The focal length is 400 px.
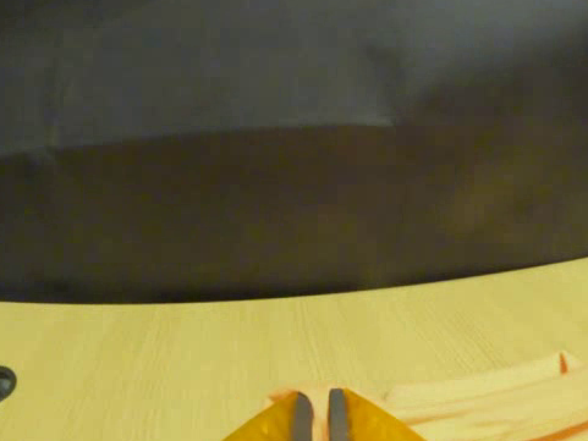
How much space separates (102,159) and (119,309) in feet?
0.550

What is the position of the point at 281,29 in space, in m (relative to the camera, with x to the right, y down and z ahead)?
(-0.012, -0.179, 0.289)

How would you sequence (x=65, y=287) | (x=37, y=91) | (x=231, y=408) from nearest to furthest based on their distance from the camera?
(x=231, y=408) → (x=37, y=91) → (x=65, y=287)

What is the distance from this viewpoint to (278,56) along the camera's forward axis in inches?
11.69

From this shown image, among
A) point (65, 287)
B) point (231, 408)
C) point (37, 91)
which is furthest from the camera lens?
point (65, 287)

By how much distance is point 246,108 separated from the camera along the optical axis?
0.311 meters

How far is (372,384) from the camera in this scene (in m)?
0.266

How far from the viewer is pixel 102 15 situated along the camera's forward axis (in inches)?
10.90

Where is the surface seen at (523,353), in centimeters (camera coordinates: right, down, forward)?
(19.4, 13.0, 27.4)

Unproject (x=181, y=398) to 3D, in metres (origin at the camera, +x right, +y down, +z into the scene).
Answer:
(-0.086, 0.149, 0.255)

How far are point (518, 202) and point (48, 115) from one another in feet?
1.588

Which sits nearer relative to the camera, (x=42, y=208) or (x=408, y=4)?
(x=408, y=4)

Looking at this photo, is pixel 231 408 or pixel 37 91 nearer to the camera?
pixel 231 408

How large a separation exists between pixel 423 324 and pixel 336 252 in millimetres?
113

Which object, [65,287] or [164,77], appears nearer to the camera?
[164,77]

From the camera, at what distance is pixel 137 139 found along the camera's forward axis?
0.315 metres

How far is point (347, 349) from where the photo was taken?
303mm

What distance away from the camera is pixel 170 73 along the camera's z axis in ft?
0.974

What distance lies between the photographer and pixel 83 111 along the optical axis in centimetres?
30.3

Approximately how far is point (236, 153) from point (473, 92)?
0.740 feet

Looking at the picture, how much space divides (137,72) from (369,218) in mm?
257

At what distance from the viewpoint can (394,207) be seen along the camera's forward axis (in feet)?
1.167

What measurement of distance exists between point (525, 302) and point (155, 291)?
1.244ft
